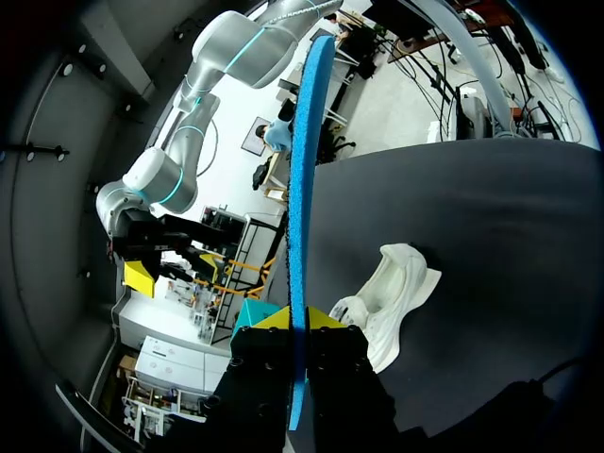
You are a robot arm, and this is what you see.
camera-nearest of pixel (x=198, y=337) and pixel (x=185, y=366) = pixel (x=185, y=366)
pixel (x=162, y=121) vs pixel (x=451, y=306) depth delta = 179 cm
farther-by pixel (x=193, y=304) vs pixel (x=369, y=254) = 263 cm
pixel (x=377, y=141) z-depth = 191 cm
point-to-point distance pixel (x=451, y=306)–pixel (x=193, y=304) = 381 cm
